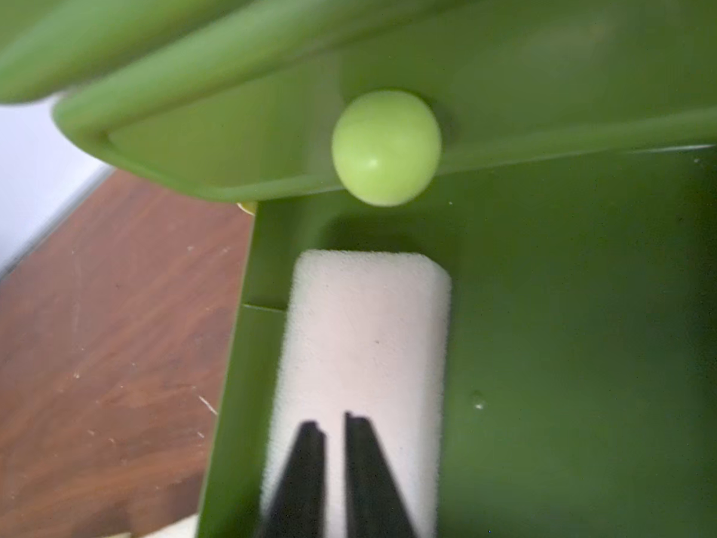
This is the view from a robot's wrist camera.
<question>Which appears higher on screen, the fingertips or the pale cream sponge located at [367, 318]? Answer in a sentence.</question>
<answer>The pale cream sponge located at [367, 318] is higher in the camera image.</answer>
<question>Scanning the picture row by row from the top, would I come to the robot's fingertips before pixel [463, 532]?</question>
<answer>Yes.</answer>
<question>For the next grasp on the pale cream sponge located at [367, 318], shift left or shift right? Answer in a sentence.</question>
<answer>For alignment with the pale cream sponge located at [367, 318], the direction of travel is right.</answer>
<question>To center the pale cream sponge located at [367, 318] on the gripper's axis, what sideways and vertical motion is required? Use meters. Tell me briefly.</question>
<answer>The gripper should go 0.022m to the right and 0.033m down.</answer>
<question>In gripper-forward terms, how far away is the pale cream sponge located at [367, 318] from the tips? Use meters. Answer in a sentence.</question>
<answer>The approach-axis offset between the TCP and the pale cream sponge located at [367, 318] is 0.079m.</answer>
